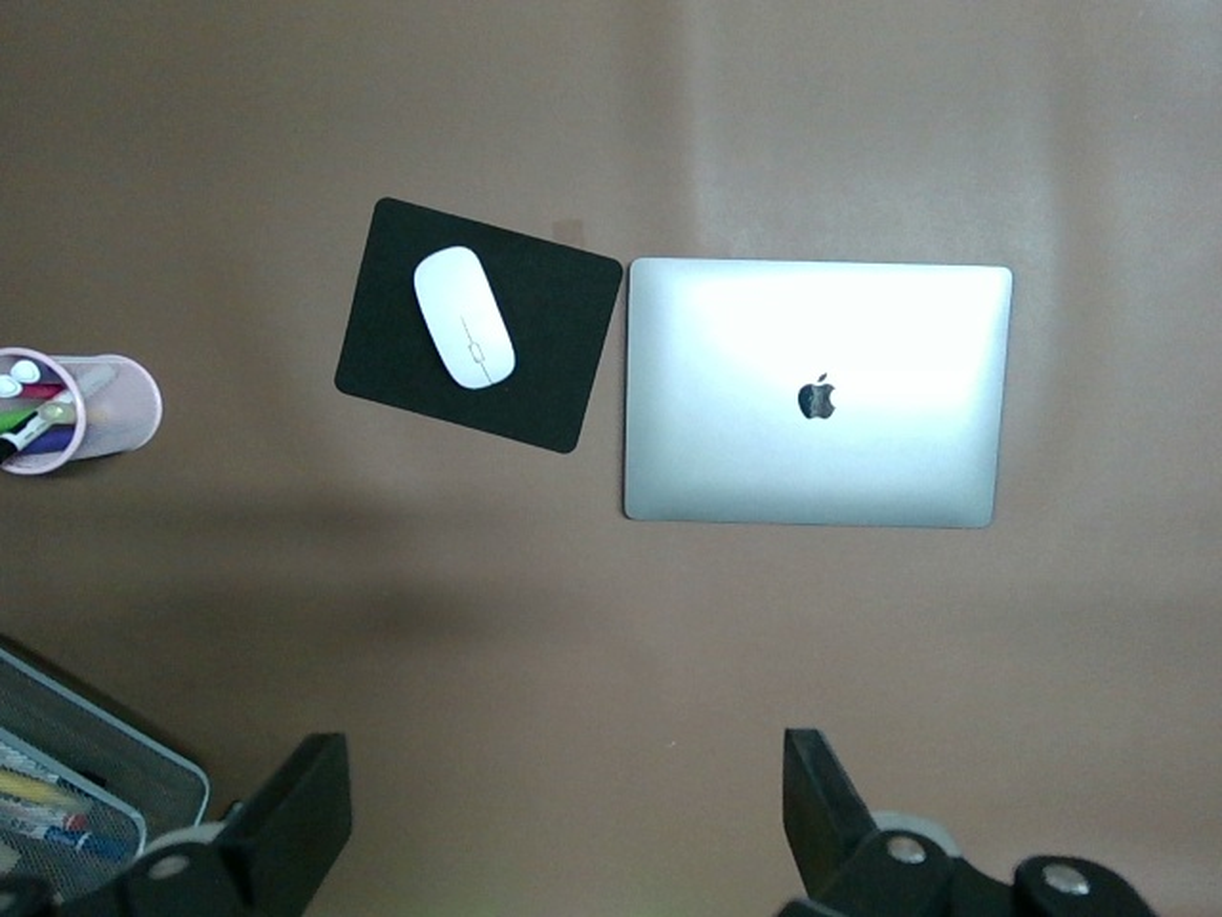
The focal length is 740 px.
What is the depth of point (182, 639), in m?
0.647
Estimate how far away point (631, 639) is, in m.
0.634
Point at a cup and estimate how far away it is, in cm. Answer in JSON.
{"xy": [117, 396], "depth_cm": 58.3}
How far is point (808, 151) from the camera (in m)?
0.579
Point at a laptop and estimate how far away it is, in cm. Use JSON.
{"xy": [808, 392], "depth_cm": 59.6}
